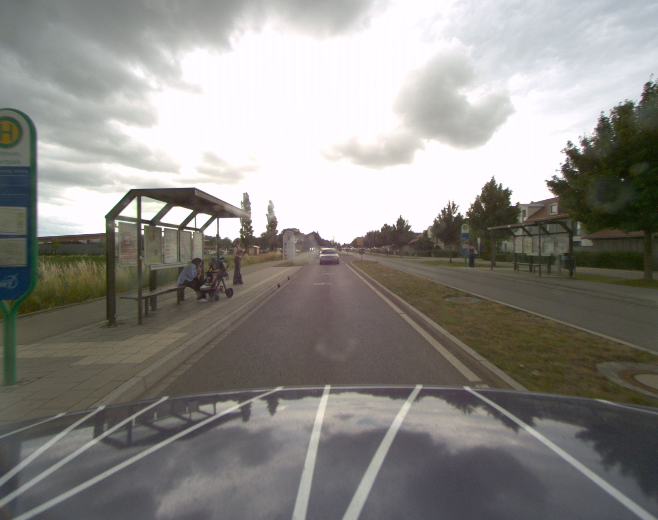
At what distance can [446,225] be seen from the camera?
2690cm

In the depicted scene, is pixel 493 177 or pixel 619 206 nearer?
pixel 619 206

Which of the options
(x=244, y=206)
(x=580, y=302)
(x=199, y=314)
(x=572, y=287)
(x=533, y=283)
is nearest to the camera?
(x=199, y=314)

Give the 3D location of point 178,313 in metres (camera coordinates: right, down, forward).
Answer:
(-3.68, 1.29, 6.64)

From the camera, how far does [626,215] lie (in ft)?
28.8

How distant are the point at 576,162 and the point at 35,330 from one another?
17.0 meters

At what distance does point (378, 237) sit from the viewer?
5850cm

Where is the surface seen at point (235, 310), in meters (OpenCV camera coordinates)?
(-2.32, 1.24, 6.71)

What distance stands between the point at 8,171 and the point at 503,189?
75.2 ft

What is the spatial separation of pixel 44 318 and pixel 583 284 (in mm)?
17531

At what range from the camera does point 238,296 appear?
867 centimetres

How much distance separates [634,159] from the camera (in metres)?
8.29

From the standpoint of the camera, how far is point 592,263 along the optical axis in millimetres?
18651

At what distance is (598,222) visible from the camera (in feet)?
31.3

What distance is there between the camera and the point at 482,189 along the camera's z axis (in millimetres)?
20280

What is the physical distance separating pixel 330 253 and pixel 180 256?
2054cm

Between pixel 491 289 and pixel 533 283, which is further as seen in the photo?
pixel 533 283

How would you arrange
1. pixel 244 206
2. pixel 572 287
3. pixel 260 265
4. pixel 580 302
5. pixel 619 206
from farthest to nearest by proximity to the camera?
pixel 244 206 > pixel 260 265 > pixel 572 287 > pixel 619 206 > pixel 580 302

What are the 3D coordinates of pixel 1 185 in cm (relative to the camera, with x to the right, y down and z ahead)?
(-334, -76, 271)

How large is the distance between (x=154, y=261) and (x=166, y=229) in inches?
41.5

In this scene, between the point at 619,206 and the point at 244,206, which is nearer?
the point at 619,206

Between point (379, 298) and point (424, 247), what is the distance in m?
58.6

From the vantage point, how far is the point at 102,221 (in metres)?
4.93
